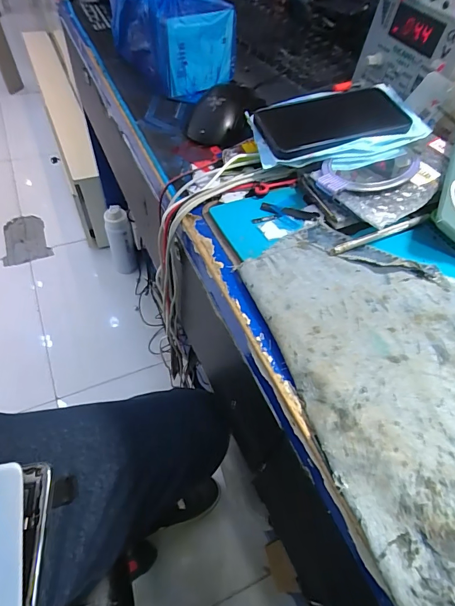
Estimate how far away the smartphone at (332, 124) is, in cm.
41.4
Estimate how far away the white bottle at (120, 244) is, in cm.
126.9
